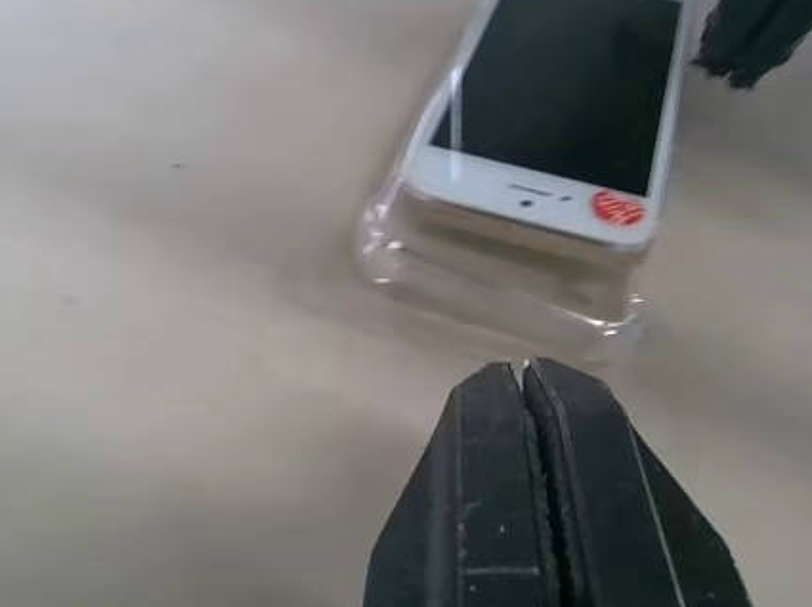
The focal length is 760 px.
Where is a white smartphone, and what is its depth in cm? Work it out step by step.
Location: (545, 134)
Edge pixels: (456, 65), (675, 118)
Span in pixels = √((675 - 456)² + (118 - 65)²) = 225 px
True span ≈ 5.1 cm
Depth = focal length · true span / span in pixels = 760 · 5.1 / 225 = 17.2 cm
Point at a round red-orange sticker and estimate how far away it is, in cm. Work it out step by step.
Location: (618, 210)
Edge pixels: (593, 201), (642, 218)
Span in pixels = √((642 - 593)² + (218 - 201)²) = 52 px
True span ≈ 1.0 cm
Depth = focal length · true span / span in pixels = 760 · 1.0 / 52 = 14.6 cm
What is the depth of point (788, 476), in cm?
12.9
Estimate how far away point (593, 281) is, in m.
0.15
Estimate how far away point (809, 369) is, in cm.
14.6
